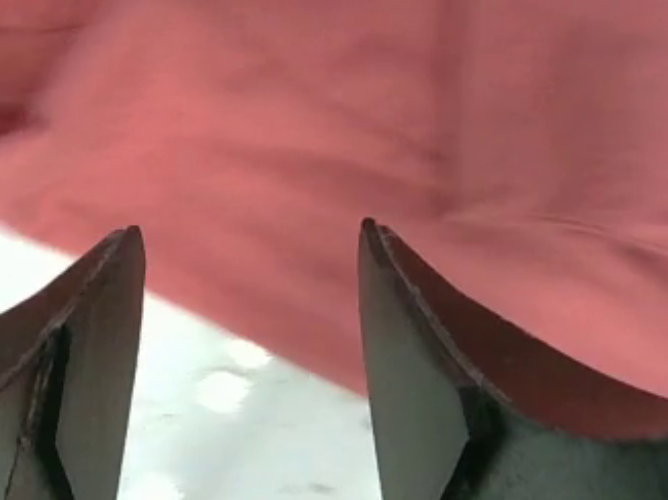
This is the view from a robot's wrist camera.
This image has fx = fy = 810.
How far does the shirt at (531, 1) sit from the gripper fingertips?
Options: 0.141 m | 0.036 m | 0.071 m
0.141 m
